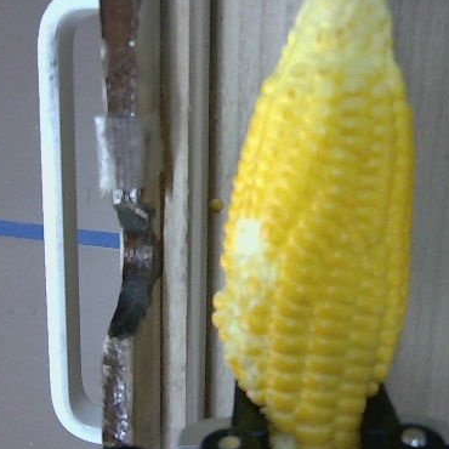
<question>How far ahead of the fingertips is the white handle @ (72, 6), measured along the gripper's pointing direction (cm)?</question>
<answer>3.8</answer>
<question>Measure the gap from the fingertips to the corn @ (310, 305). (Unit: cm)</question>
<answer>5.1</answer>
<question>State the lateral offset of the white handle @ (72, 6) with respect to the gripper tips. (Unit: cm)</question>
<answer>7.5 to the left</answer>
